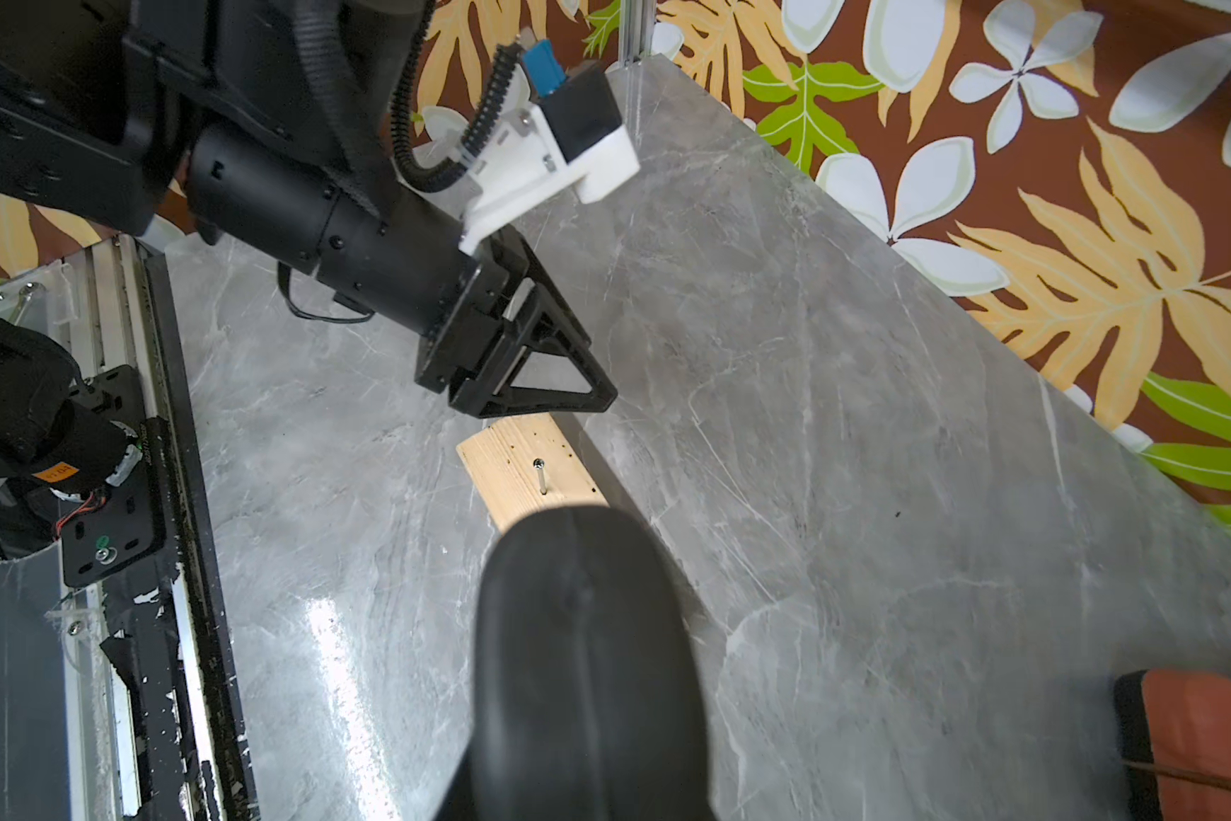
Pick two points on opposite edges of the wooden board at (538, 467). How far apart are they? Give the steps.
True span ≈ 7.8 cm
Edges: (483, 497), (573, 450)
Apparent span = sqrt((573 - 483)^2 + (497 - 450)^2) = 102 px
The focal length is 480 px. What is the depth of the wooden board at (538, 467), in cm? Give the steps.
Depth = focal length * true span / apparent span = 480 * 7.8 / 102 = 36.7 cm
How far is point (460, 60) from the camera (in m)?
0.63
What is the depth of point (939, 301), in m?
0.48
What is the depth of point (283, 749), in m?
0.33
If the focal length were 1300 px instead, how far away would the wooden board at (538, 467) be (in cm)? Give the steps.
Depth = focal length * true span / apparent span = 1300 * 7.8 / 102 = 99.4 cm
